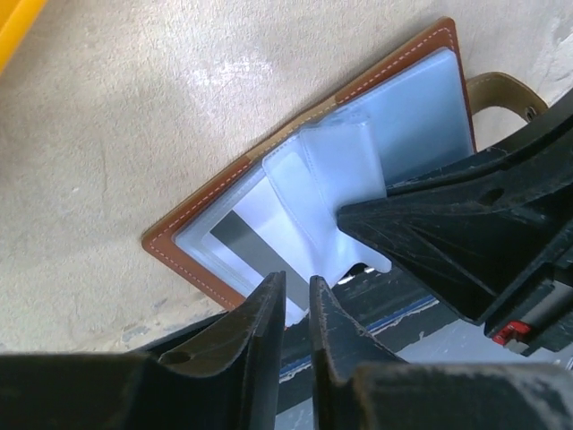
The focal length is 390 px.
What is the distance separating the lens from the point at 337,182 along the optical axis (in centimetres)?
17.5

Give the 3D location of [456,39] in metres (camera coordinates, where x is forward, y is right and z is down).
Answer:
(0.159, 0.073, -0.075)

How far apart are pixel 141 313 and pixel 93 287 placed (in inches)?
1.09

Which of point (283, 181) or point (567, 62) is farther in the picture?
point (567, 62)

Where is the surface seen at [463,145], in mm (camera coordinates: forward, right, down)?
(187, 89, -35)

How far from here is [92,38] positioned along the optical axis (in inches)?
4.70

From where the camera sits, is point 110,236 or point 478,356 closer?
point 110,236

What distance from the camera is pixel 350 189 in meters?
0.177

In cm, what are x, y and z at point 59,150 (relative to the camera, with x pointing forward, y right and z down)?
(13.3, -7.5, -2.1)

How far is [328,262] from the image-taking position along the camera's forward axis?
0.202 m

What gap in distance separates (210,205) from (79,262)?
2.19 inches

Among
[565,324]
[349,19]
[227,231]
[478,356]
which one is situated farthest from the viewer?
[478,356]

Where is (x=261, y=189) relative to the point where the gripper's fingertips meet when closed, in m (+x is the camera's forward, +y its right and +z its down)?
(0.016, -0.014, -0.036)

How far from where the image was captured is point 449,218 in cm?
15.0

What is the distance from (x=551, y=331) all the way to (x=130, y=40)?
0.569ft

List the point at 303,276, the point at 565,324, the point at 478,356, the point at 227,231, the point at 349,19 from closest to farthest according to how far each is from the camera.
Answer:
the point at 565,324 → the point at 349,19 → the point at 227,231 → the point at 303,276 → the point at 478,356

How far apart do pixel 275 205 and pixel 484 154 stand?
0.092 meters

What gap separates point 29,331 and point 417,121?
190 millimetres

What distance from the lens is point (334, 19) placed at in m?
0.145

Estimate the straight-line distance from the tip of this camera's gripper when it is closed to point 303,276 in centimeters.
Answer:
5.4

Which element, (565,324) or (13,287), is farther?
(13,287)

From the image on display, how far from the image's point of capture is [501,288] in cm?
14.3

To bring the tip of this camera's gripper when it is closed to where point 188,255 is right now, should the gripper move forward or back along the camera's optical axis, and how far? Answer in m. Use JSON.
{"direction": "forward", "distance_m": 0.025}

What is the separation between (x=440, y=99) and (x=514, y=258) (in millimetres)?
77

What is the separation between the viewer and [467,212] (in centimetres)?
13.6

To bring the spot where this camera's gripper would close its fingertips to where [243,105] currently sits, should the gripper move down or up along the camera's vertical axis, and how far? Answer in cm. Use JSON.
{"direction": "up", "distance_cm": 6.8}

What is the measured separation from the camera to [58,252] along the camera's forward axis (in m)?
0.153
